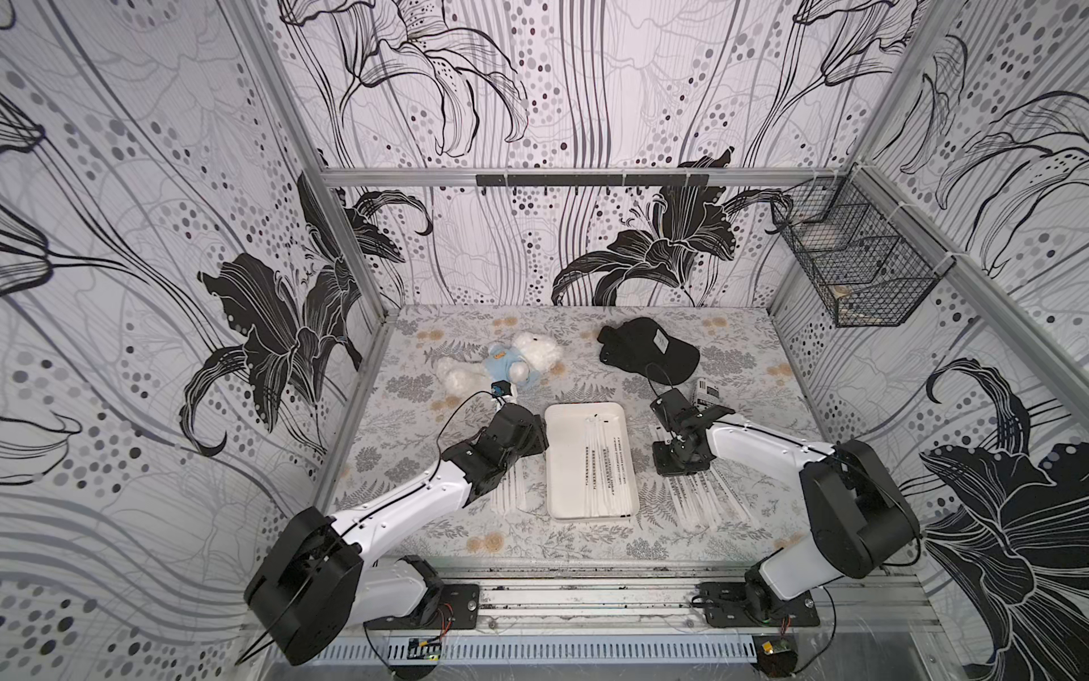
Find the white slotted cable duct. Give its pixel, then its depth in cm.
(683, 651), 71.2 cm
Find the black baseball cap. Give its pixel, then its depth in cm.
(641, 346), 107.4 cm
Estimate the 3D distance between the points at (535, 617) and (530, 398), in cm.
47.0
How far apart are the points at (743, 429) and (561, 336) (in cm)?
65.0
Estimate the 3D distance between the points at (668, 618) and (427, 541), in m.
0.479
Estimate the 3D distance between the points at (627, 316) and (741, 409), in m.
0.402
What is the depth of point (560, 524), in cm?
84.9
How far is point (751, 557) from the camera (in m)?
0.808
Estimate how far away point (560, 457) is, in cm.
93.7
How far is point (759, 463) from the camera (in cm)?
56.7
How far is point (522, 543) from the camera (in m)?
0.829
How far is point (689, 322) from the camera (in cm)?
121.3
